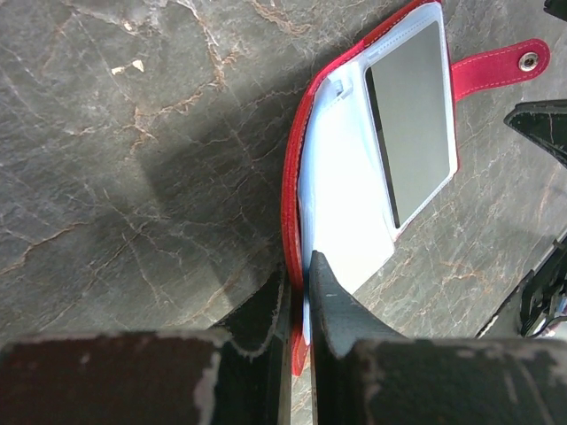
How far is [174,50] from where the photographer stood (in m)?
0.116

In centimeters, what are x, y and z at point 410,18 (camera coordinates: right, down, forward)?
(5.5, -8.4, 16.2)

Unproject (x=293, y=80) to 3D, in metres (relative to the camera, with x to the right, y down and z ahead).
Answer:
(0.004, -0.050, 0.144)

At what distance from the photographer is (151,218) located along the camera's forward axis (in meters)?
0.126

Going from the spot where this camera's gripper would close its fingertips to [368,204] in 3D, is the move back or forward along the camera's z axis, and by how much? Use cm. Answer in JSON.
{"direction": "forward", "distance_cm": 2.8}

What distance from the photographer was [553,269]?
1.315ft

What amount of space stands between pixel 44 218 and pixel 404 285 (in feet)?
0.632

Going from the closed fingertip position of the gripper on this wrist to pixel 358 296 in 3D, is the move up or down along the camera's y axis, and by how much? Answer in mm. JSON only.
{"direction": "down", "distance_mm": 26}

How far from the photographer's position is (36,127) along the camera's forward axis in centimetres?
10.1

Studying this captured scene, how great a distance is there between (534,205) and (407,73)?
25.1cm

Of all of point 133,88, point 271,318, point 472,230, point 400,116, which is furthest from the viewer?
point 472,230

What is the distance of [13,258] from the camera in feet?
0.348

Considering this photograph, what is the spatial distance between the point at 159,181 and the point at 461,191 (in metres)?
0.197

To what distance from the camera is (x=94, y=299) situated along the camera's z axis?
122 millimetres

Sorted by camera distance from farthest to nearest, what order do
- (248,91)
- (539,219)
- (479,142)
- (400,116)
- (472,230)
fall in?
1. (539,219)
2. (472,230)
3. (479,142)
4. (400,116)
5. (248,91)

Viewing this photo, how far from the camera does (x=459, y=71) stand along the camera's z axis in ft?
0.661

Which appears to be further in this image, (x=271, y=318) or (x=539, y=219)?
(x=539, y=219)

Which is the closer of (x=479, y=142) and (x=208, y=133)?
(x=208, y=133)

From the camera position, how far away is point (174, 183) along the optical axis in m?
0.127

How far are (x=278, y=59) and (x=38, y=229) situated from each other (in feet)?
0.306

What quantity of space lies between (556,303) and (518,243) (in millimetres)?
144

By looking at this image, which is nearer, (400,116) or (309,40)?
(309,40)

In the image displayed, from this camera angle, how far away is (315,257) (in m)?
0.133

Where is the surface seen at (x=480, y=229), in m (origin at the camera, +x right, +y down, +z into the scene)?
(0.149, 0.013, 0.279)

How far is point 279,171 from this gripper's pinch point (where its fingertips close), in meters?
0.036

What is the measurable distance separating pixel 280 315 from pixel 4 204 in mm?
76

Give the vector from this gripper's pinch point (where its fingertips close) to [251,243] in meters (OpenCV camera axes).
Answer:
(-0.020, -0.007, 0.003)
